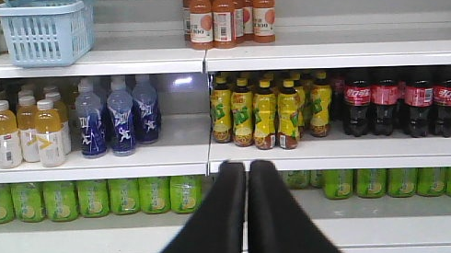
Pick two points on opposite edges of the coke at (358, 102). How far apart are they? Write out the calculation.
True span ≈ 7.2 cm
Edges: (344, 101), (369, 103)
Span in pixels = sqrt((369 - 344)^2 + (103 - 101)^2) = 25 px
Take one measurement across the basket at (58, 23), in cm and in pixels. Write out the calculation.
True span ≈ 24.3 cm
Edges: (1, 23), (93, 23)
Span in pixels = 93 - 1 = 92 px
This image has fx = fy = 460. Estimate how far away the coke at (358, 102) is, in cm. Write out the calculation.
Depth = focal length * true span / span in pixels = 460 * 7.2 / 25 = 132.5 cm
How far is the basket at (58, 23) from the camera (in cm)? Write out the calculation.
Depth = focal length * true span / span in pixels = 460 * 24.3 / 92 = 121.5 cm
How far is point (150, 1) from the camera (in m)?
1.47
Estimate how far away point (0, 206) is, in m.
1.42
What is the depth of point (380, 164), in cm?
127.2
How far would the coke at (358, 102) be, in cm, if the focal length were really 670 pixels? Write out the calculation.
Depth = focal length * true span / span in pixels = 670 * 7.2 / 25 = 193.0 cm
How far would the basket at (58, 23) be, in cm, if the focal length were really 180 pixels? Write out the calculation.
Depth = focal length * true span / span in pixels = 180 * 24.3 / 92 = 47.5 cm
